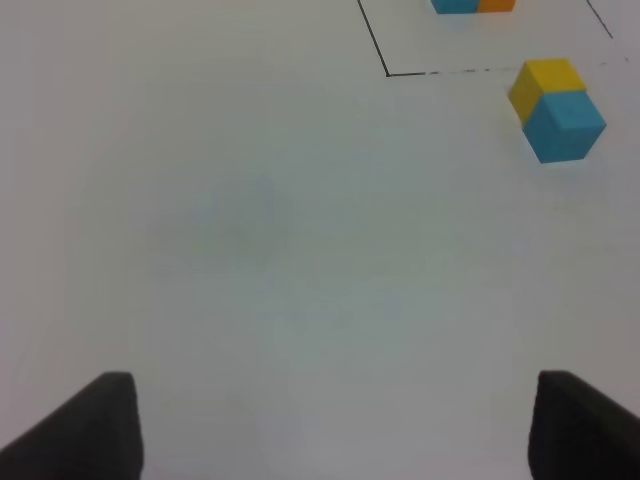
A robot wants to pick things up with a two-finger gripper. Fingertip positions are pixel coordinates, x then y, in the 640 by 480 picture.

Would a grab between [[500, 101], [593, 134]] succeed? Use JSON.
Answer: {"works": true}

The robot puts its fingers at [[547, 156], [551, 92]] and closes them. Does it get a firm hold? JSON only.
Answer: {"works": false, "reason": "too_narrow"}

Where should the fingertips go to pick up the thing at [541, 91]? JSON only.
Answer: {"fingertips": [[518, 152], [610, 155]]}

